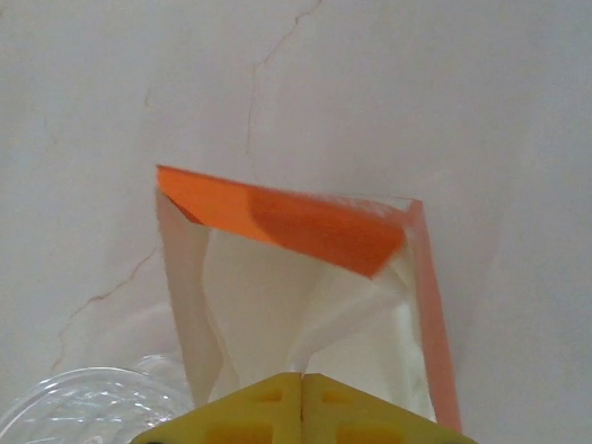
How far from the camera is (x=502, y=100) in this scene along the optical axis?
231mm

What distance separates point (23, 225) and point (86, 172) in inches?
1.83

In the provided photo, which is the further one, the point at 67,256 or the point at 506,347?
the point at 67,256

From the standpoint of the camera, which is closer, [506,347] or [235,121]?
[506,347]

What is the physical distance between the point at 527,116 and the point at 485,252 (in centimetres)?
7.5

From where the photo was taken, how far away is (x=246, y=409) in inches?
2.87

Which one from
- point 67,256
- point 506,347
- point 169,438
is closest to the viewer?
point 169,438

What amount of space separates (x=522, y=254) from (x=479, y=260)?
0.84 inches

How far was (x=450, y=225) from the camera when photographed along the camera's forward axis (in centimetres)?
22.5

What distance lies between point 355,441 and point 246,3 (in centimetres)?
24.5

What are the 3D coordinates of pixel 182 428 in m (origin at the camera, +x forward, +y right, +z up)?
(0.067, -0.017, -0.032)

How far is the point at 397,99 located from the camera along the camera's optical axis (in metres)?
0.237

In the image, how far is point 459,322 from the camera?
0.217 m

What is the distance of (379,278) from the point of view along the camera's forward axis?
0.731ft

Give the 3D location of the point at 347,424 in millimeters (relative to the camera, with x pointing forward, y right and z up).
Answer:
(69, 8, -32)

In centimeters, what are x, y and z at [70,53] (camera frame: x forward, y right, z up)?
(26.0, -13.1, 9.8)

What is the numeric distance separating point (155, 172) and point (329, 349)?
0.133 metres

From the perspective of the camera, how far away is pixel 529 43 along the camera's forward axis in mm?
234

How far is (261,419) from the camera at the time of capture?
70 mm

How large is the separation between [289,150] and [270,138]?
0.042 feet

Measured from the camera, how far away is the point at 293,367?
223 millimetres

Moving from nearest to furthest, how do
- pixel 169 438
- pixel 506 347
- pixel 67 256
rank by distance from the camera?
pixel 169 438 → pixel 506 347 → pixel 67 256

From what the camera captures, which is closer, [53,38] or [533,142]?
[533,142]
